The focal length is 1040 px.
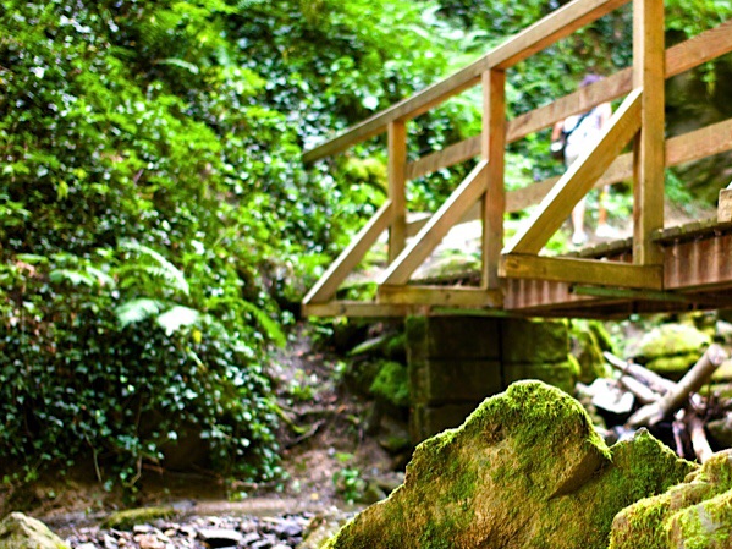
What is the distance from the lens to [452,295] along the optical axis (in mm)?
7953

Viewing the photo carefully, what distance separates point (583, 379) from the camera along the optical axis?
387 inches

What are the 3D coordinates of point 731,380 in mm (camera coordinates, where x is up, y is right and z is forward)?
(-949, 3274, 8995)

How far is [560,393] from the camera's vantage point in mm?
3376

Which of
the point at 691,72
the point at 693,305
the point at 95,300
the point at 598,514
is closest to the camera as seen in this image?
the point at 598,514

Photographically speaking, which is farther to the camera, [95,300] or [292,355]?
[292,355]

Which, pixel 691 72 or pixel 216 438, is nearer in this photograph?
pixel 216 438

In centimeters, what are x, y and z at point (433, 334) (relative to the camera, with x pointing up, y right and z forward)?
(-52, 59, 900)

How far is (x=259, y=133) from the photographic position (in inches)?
464

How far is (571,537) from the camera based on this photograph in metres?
3.26

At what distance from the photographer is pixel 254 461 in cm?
972

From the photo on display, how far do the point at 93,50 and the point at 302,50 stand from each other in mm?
2999

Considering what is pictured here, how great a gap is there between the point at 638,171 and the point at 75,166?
19.1 ft

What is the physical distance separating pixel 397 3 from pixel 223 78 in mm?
2906

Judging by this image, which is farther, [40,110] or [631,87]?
[40,110]

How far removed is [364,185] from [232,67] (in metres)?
1.91

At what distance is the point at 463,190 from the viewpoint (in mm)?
7649

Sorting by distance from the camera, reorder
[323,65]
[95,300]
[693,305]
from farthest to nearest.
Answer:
[323,65], [95,300], [693,305]

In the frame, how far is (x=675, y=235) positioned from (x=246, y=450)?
5.22m

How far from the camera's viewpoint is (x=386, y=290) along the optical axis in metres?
7.67

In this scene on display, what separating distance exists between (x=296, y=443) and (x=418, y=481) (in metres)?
6.85

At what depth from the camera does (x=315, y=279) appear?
10896 mm

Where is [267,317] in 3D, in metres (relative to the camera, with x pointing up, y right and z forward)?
(-0.41, -0.92, 10.18)
